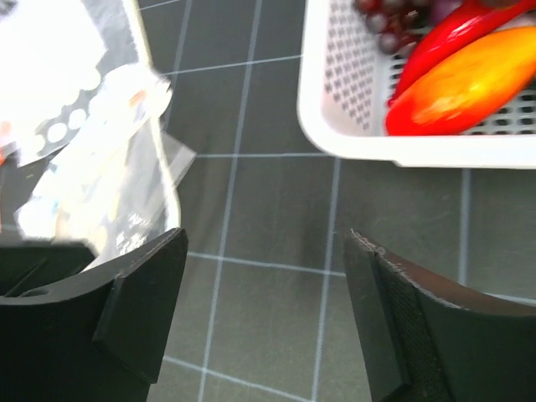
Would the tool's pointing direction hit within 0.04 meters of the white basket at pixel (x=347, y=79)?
No.

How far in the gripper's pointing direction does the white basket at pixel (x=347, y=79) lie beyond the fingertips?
14 centimeters.

